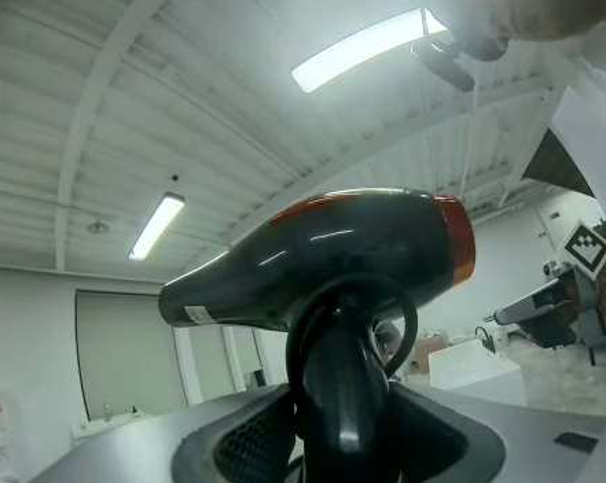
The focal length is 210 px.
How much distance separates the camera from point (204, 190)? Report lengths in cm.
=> Approximately 214.2 centimeters.
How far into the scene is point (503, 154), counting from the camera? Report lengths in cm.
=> Approximately 223.4 centimeters.
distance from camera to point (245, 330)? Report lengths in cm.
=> Approximately 463.7 centimeters.
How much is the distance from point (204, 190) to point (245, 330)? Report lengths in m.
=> Approximately 3.626 meters.
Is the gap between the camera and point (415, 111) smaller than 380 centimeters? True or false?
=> True.
